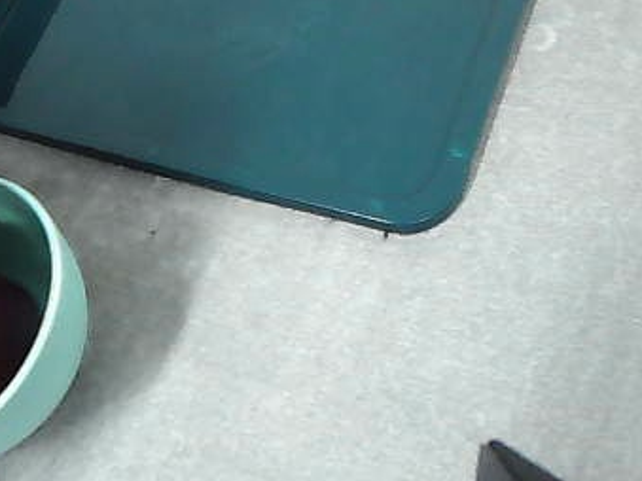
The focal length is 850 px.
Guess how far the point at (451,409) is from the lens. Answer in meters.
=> 0.327 meters
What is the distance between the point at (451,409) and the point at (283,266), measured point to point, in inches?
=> 3.6 inches
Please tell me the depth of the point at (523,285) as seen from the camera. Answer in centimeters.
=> 34.6 centimeters
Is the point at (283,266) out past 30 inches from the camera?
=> no
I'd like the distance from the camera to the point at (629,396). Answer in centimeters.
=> 32.2 centimeters
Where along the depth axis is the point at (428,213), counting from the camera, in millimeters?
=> 358 millimeters
